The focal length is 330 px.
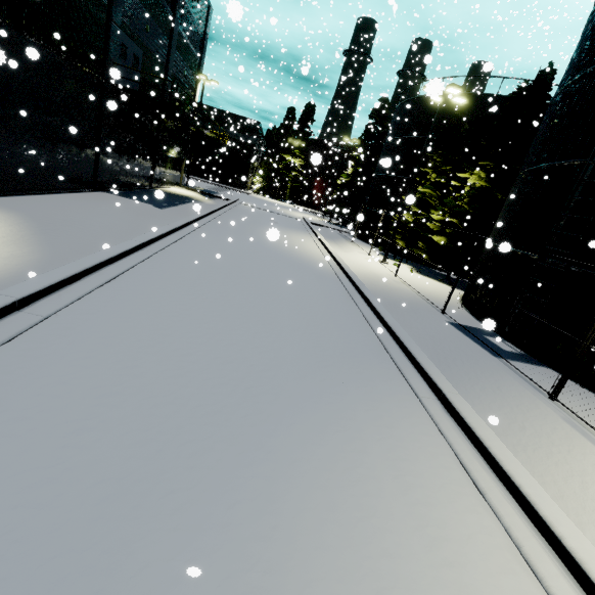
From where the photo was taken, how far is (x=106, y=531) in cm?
269

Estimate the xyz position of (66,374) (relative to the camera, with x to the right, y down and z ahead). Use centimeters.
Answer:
(-296, 99, 419)

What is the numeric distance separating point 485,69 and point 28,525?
9.40 m

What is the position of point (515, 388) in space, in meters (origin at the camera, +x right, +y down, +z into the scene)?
(5.11, 2.14, 7.74)

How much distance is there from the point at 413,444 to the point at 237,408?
8.62 ft

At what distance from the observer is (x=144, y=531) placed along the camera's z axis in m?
2.76

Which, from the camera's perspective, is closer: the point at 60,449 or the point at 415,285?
the point at 60,449

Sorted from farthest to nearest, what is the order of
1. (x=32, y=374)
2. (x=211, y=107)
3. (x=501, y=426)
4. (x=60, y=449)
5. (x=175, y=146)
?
(x=211, y=107)
(x=175, y=146)
(x=501, y=426)
(x=32, y=374)
(x=60, y=449)

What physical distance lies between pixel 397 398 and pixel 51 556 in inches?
199

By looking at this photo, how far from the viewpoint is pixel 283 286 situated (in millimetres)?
10454

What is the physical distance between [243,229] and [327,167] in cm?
4433

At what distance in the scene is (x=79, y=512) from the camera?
2.75 metres

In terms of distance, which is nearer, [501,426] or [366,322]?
[501,426]

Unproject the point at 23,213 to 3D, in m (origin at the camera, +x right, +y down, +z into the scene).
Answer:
(-8.28, -2.54, 9.76)

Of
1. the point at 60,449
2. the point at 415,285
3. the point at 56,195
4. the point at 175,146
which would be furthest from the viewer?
the point at 175,146

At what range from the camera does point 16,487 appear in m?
2.80

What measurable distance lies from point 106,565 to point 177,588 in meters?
0.56

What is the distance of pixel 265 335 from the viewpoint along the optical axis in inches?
269

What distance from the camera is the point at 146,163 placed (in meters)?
22.6

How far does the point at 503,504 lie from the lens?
4108 mm

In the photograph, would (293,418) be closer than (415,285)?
Yes

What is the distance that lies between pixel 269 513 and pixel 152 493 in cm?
113

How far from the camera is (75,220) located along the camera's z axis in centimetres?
1085
